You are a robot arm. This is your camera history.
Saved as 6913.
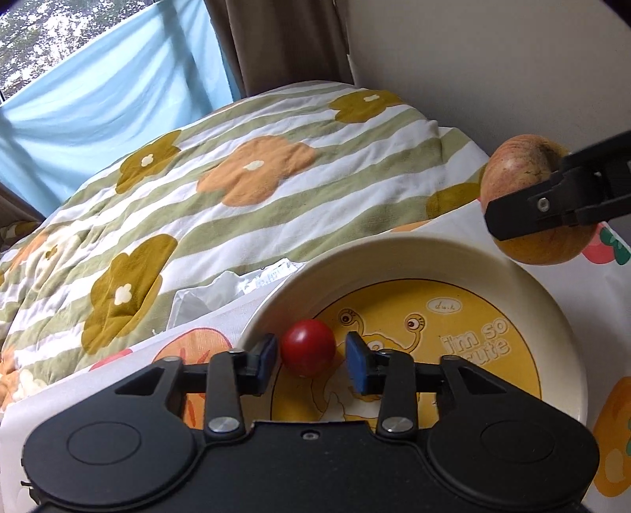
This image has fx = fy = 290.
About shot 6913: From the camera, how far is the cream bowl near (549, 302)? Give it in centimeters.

Approximately 13.1 cm

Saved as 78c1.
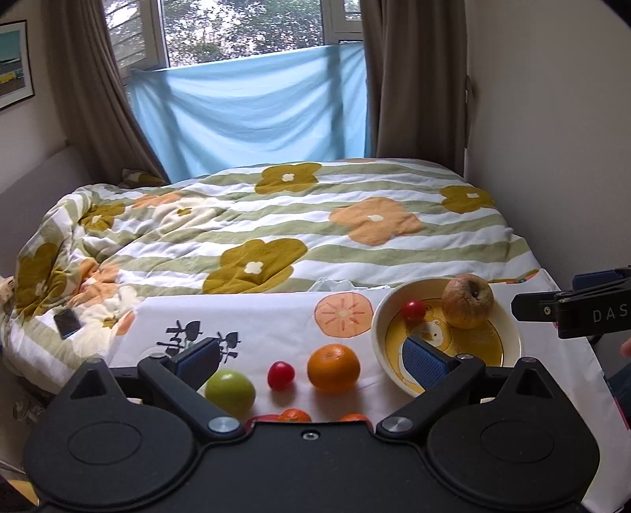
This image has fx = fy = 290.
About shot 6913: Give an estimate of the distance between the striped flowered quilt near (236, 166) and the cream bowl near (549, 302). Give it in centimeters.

Approximately 69.0 cm

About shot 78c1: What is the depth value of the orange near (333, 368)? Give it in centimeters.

Approximately 29.7 cm

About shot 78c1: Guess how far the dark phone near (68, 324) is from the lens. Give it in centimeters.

Approximately 66.5 cm

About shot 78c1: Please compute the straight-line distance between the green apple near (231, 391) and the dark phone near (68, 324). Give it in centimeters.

Approximately 76.8 cm

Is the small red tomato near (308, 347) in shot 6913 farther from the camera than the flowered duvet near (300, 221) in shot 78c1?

No

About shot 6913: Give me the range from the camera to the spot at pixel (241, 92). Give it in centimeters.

Approximately 111.8 cm

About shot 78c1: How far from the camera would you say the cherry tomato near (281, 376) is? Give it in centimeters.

Approximately 31.6 cm

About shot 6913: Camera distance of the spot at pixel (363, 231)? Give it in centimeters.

Approximately 46.5 cm

